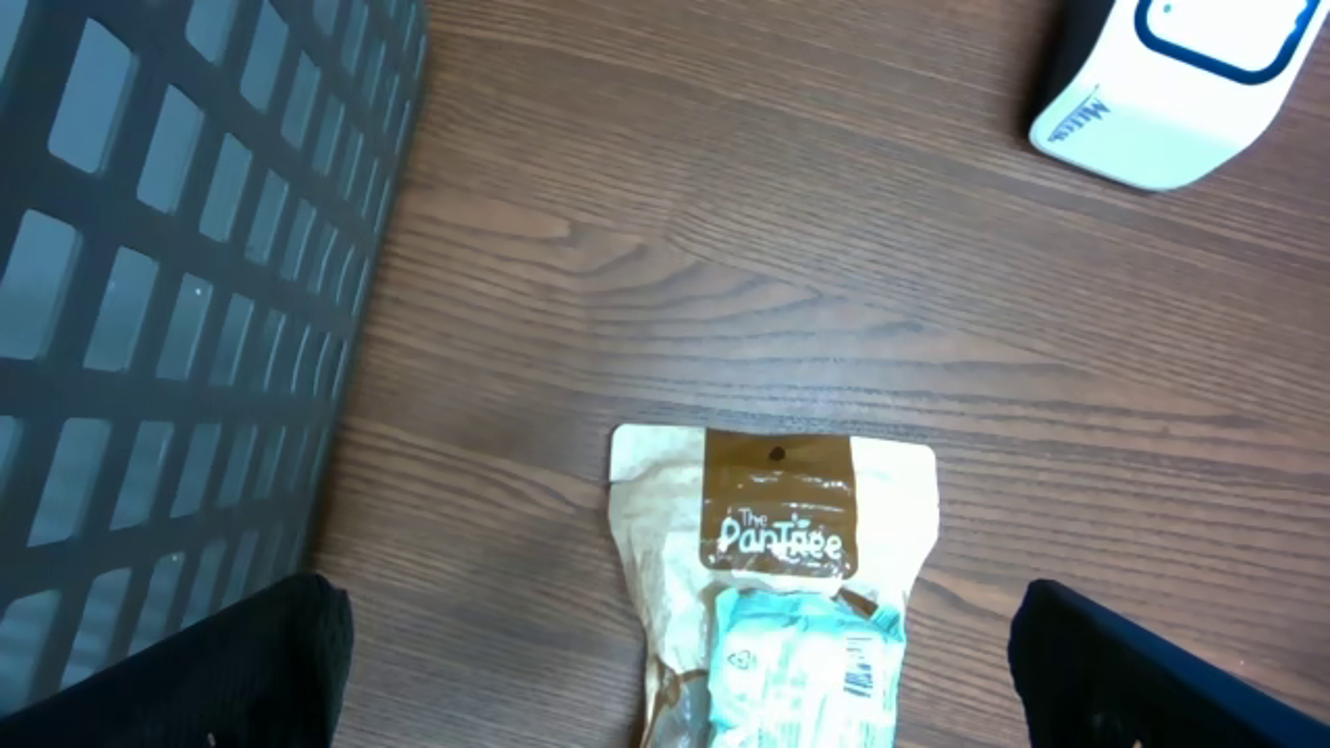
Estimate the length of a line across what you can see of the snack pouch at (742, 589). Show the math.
Real span ≈ 12.4 cm
Opposite edges: (629, 585), (907, 596)
Apparent span = sqrt((907 - 629)^2 + (596 - 585)^2) = 278 px
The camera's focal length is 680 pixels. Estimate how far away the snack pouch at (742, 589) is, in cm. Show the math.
Depth = focal length * real span / apparent span = 680 * 12.4 / 278 = 30.3 cm
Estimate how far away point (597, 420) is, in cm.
33.3
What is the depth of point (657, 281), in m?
0.342
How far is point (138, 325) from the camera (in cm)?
14.8
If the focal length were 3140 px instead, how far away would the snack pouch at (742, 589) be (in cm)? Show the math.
Depth = focal length * real span / apparent span = 3140 * 12.4 / 278 = 140.1 cm
